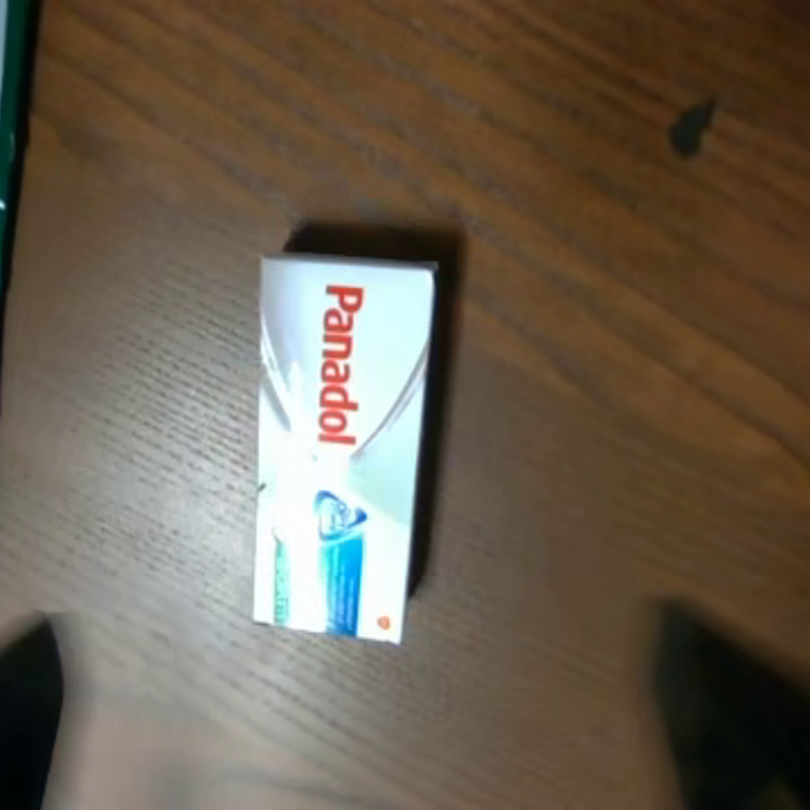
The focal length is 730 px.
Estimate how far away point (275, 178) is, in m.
0.227
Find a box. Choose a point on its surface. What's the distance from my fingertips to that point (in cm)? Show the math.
Where the fingertips would meet: pixel (340, 669), depth: about 9.5 cm
Box: pixel (345, 307), depth: about 20.9 cm
Ahead = object depth - fingertip depth = 20.9 - 9.5 = 11.4 cm
Right of the fingertips: about 0.1 cm
Down from the fingertips: about -6.2 cm
Straight-line distance = sqrt(ahead^2 + right^2 + down^2) = sqrt(11.4^2 + 0.1^2 + (-6.2)^2) = 13.0 cm
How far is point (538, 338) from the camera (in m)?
0.226
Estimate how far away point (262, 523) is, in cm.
23.3
